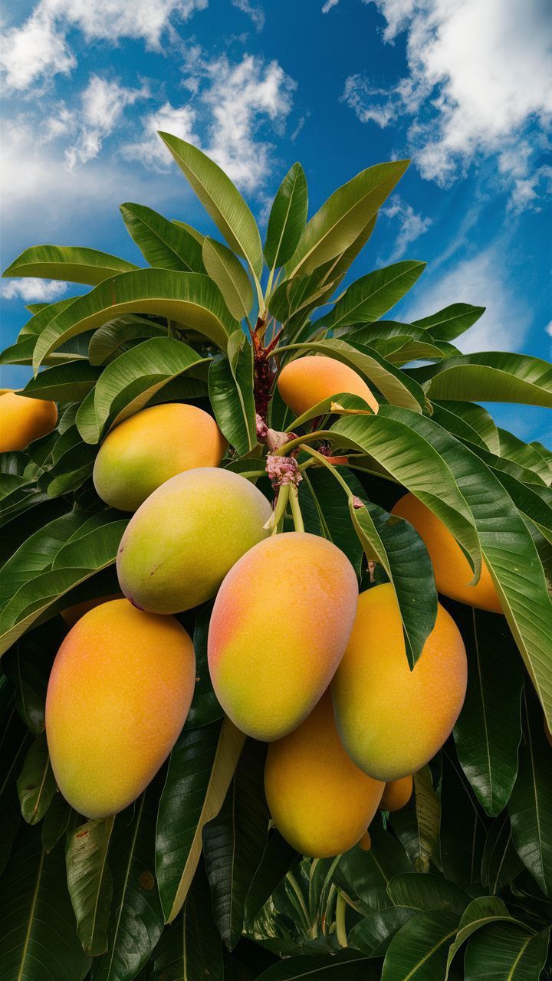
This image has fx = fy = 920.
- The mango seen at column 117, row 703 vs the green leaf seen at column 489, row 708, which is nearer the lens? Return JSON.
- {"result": "mango"}
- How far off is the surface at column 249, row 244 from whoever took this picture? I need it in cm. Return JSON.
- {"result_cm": 75.8}
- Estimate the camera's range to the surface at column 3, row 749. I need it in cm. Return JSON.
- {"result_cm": 68.2}
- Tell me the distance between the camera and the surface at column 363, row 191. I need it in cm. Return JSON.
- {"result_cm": 70.9}
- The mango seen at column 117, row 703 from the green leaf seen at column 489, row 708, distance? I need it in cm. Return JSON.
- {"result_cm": 25.2}
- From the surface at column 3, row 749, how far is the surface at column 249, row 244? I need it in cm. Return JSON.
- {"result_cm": 44.3}
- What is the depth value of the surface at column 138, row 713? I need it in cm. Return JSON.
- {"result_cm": 48.9}
